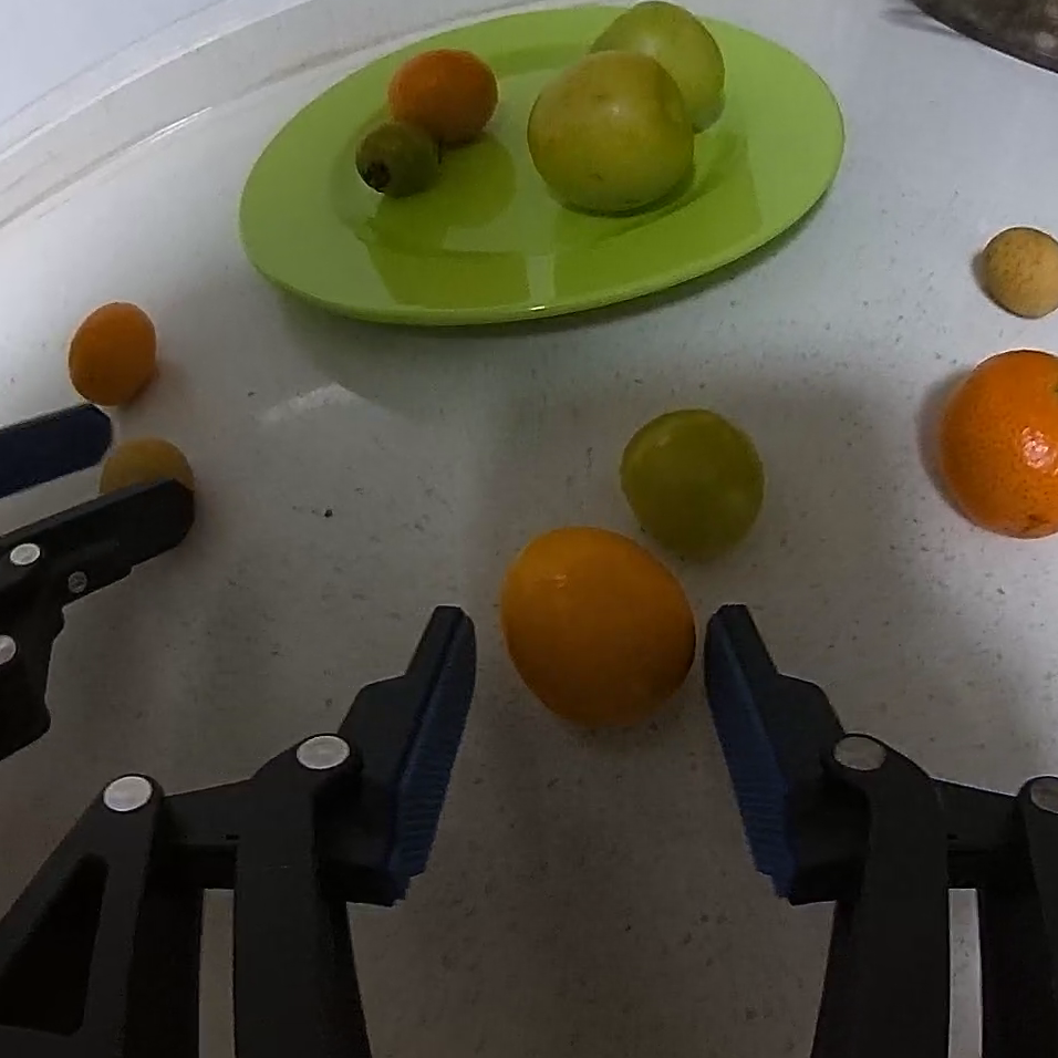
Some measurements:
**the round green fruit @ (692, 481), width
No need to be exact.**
1 inch

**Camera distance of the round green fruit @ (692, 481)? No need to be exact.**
5 inches

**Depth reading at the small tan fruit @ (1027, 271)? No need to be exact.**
6 inches

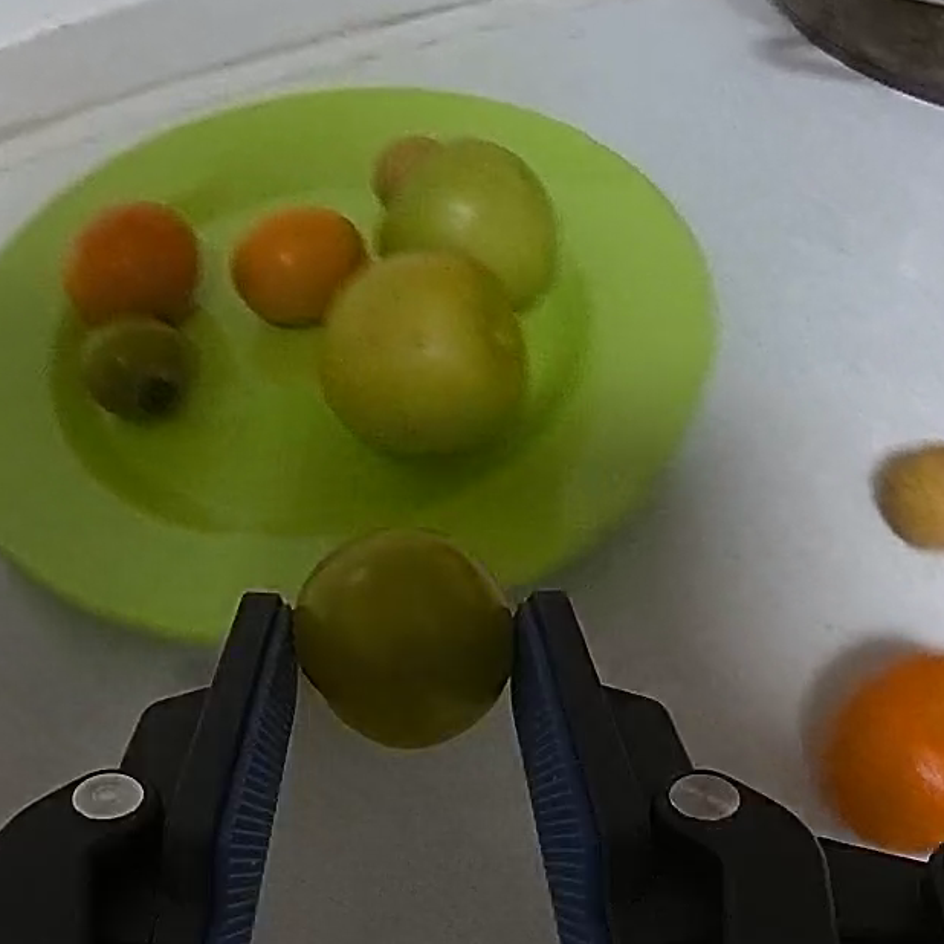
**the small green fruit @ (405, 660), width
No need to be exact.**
1 inch

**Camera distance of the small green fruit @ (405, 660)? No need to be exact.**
4 inches

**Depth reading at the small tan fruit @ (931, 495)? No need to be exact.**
8 inches

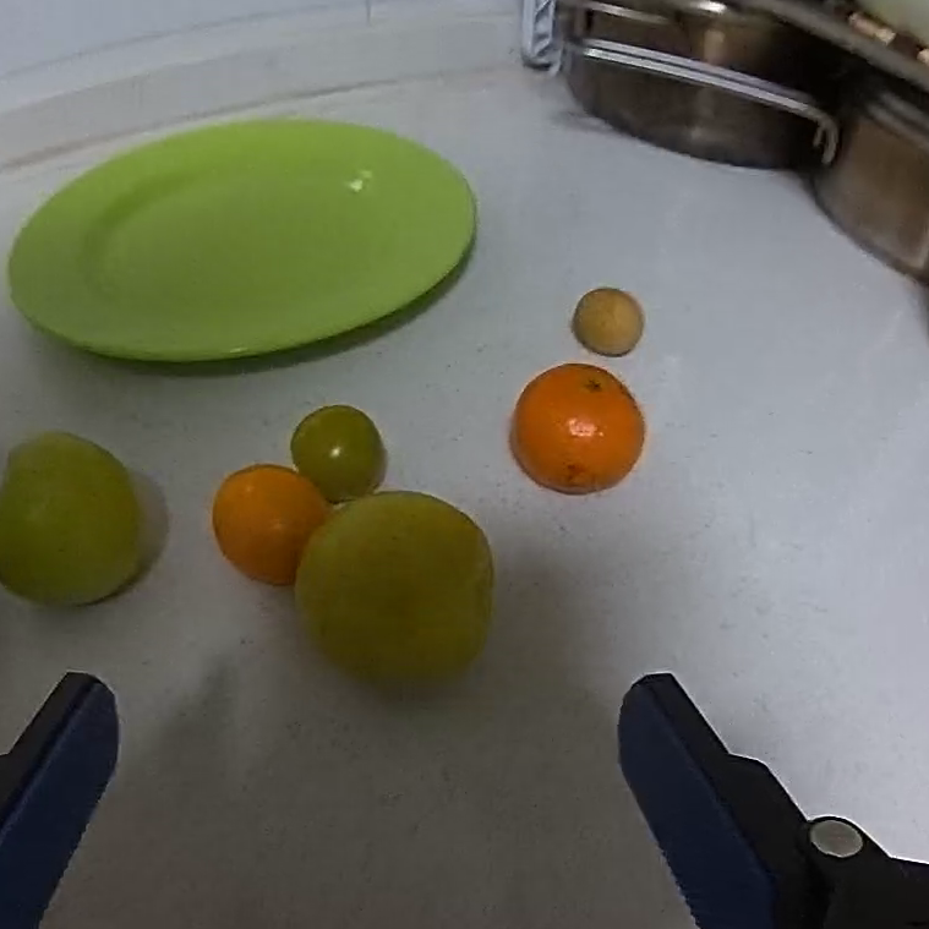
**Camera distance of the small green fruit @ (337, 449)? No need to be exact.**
9 inches

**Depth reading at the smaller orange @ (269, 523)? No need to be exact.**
8 inches

